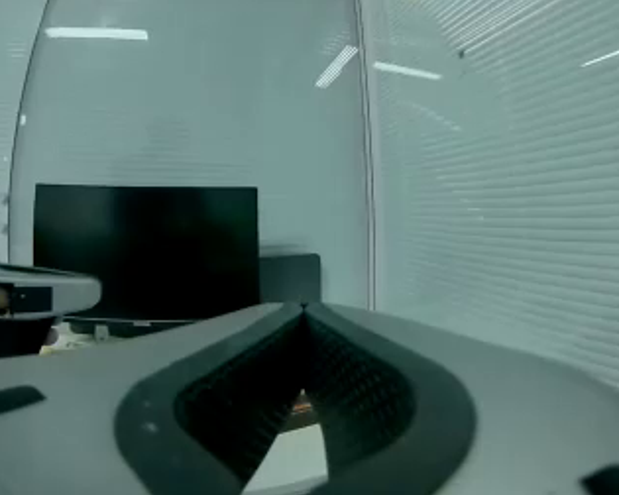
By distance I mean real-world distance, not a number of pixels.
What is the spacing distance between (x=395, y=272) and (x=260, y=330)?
0.977 m

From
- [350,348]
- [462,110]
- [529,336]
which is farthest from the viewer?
[462,110]

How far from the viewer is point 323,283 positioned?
108.9 centimetres

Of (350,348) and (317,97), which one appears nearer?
(350,348)

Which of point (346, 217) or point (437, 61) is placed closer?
point (437, 61)

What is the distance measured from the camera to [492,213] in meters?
0.635

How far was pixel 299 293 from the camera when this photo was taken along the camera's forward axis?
1.019 meters

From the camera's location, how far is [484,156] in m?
0.623

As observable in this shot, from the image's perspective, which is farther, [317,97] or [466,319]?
[317,97]

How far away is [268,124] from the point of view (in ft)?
3.119

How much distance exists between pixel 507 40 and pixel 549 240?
1.456 ft

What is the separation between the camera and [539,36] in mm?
413

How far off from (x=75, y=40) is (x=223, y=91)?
0.581 m

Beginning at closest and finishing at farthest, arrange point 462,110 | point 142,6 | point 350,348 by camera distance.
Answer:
point 350,348
point 462,110
point 142,6

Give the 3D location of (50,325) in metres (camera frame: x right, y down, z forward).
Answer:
(-0.204, 0.075, 0.199)

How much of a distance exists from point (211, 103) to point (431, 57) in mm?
725

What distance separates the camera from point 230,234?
785mm

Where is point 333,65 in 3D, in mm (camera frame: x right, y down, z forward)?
(98, -696, 997)

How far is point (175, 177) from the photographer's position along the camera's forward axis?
0.879 meters

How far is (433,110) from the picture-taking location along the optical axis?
0.750 m

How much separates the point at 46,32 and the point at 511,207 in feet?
5.014

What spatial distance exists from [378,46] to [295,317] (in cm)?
115.2

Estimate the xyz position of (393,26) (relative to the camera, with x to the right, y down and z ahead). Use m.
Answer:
(0.310, -0.750, 0.819)
